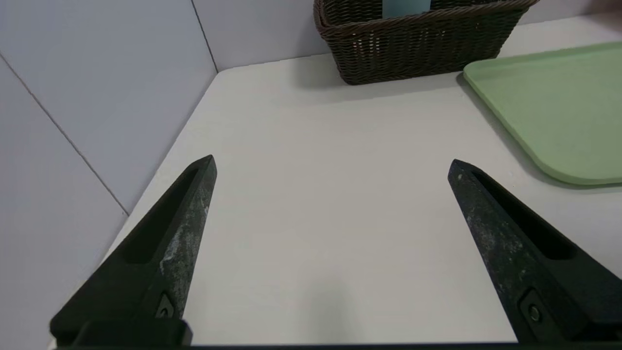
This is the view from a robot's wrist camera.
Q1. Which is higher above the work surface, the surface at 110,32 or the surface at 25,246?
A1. It's the surface at 110,32.

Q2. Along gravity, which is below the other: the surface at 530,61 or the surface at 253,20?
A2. The surface at 530,61 is lower.

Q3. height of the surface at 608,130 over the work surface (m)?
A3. It's 0.000m up.

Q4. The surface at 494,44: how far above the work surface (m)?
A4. It's 0.036m up.

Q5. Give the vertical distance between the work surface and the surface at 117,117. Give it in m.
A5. It's 0.080m up.

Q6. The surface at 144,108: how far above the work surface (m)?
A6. Its height is 0.063m.

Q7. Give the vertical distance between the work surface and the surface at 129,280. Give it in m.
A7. It's 0.164m up.

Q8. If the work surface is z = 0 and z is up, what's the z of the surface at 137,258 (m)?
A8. It's 0.162m up.

